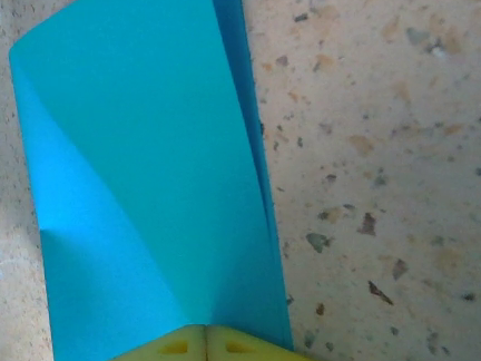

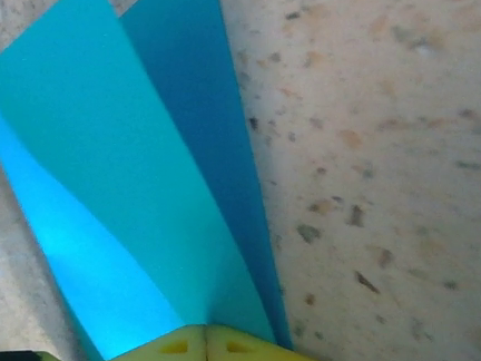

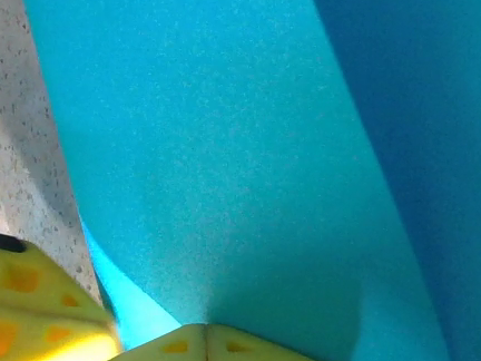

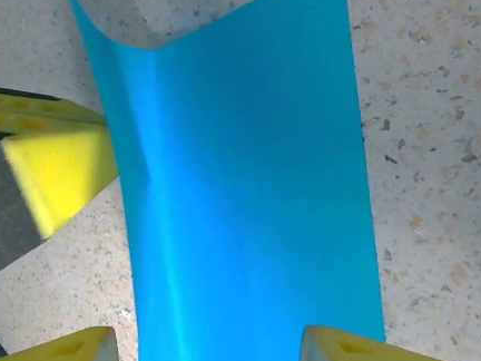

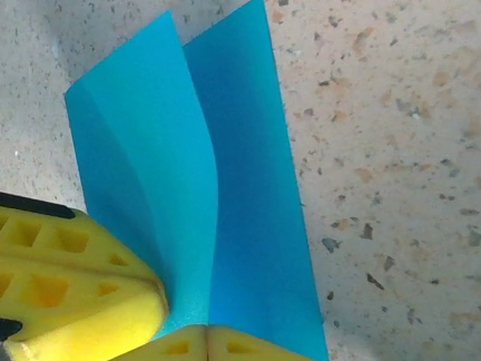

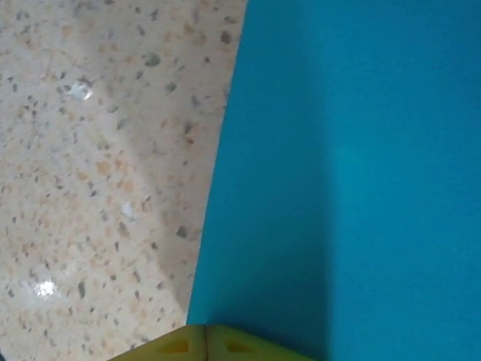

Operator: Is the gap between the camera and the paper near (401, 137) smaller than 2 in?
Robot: No.
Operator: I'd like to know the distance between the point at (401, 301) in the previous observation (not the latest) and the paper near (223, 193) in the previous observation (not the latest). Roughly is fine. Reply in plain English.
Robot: Just about 2 in.
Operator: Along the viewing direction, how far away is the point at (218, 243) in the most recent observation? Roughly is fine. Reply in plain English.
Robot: Close to 4 in.
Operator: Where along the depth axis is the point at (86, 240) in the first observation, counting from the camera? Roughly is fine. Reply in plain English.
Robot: 5 in or so.
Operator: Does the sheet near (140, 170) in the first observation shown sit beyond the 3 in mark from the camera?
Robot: Yes.
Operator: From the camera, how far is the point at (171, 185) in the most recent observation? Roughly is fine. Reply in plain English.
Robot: It's 4 in away.
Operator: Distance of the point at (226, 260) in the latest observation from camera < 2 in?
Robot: No.
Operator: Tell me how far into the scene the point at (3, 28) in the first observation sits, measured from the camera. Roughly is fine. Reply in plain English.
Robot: Roughly 7 in from the viewpoint.
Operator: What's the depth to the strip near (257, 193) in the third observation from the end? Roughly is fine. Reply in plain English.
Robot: It's about 7 in away.
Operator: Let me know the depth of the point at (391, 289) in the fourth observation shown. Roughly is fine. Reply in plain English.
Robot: Approximately 5 in.
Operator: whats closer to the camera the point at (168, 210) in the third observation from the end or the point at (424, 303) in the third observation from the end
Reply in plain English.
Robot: That would be the point at (424, 303) in the third observation from the end.
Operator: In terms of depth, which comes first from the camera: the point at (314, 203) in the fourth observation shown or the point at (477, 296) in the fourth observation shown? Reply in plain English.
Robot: The point at (477, 296) in the fourth observation shown is nearer.
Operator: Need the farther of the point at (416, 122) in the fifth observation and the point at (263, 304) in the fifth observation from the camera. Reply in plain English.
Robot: The point at (263, 304) in the fifth observation is deeper.
